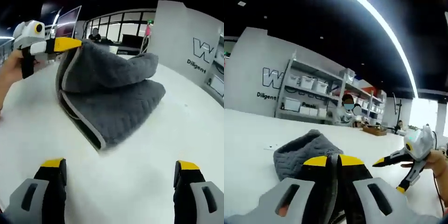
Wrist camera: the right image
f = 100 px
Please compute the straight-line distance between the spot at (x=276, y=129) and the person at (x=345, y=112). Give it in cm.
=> 127 cm
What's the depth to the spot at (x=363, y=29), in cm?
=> 161 cm
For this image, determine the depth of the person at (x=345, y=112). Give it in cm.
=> 167 cm
